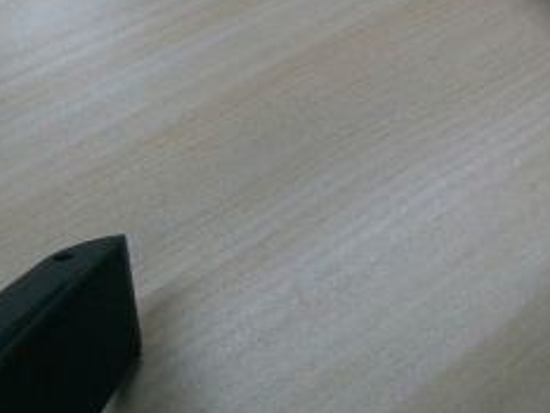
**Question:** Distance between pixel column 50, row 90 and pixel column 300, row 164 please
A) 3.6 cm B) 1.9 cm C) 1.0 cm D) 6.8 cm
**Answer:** D) 6.8 cm

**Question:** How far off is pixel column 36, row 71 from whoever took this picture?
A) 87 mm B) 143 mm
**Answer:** B) 143 mm

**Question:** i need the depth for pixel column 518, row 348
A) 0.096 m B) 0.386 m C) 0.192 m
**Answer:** A) 0.096 m

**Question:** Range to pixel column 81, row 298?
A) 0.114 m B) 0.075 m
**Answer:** B) 0.075 m

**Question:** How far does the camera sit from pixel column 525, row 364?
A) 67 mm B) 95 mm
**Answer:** B) 95 mm

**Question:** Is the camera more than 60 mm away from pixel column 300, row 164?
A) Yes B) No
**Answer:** A) Yes

